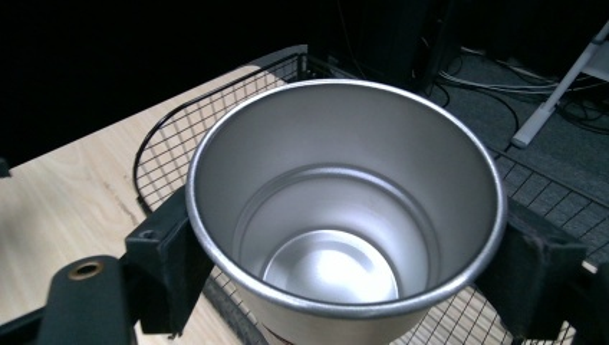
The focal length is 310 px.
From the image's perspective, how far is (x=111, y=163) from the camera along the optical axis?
44.0 centimetres

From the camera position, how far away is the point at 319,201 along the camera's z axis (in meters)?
0.121

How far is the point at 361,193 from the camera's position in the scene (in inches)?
4.54

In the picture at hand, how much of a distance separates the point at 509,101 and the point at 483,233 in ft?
6.715

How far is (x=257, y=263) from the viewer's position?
108 mm

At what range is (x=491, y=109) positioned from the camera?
1680 millimetres

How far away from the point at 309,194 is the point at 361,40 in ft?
5.580

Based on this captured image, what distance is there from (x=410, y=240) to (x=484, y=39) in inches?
92.20

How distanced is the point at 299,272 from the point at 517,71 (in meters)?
2.352

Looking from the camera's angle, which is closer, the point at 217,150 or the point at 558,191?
the point at 217,150

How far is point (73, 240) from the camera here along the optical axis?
357 mm

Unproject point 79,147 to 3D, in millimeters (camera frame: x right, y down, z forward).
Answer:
(-332, -37, 459)

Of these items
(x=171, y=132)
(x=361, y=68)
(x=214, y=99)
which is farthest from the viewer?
(x=361, y=68)

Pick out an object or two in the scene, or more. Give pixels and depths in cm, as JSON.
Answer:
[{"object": "cup", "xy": [345, 209], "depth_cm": 12.1}]

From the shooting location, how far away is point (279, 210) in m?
0.115

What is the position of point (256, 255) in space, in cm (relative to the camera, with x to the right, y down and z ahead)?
(-1.6, 2.8, 10.7)

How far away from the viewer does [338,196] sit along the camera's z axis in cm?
11.9

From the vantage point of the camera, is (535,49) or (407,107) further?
(535,49)
